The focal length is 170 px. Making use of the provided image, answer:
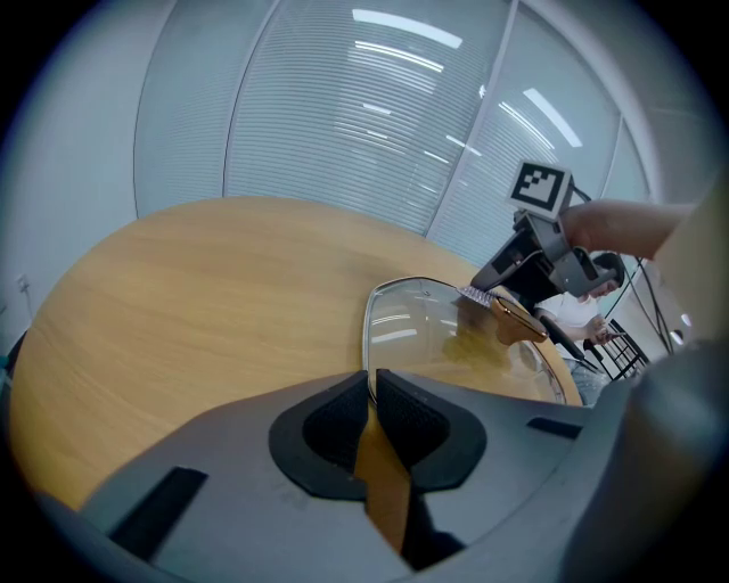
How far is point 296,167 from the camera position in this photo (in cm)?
61.6

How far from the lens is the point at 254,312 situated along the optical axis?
136 millimetres

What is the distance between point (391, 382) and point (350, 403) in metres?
0.026

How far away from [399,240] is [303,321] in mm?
415

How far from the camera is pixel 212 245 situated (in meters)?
0.194

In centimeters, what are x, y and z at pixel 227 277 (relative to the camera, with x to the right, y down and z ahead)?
(-15.3, -1.4, 15.7)

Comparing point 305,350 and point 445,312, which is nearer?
point 305,350

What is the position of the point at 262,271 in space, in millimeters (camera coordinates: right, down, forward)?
(-124, -22, 184)

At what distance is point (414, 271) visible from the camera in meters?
0.325

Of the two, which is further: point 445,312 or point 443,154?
point 443,154

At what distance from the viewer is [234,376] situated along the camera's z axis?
0.290 feet

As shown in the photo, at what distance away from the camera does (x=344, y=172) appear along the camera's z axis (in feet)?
2.064

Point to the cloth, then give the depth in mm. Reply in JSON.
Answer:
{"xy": [478, 297], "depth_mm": 218}

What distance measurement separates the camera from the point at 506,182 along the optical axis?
1.899ft

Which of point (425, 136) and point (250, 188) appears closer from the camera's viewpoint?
point (425, 136)

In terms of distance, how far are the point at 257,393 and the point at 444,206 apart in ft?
2.726

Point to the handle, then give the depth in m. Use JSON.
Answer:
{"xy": [518, 320], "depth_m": 0.126}

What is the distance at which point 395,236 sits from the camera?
0.533m

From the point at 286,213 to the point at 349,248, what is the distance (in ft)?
0.747
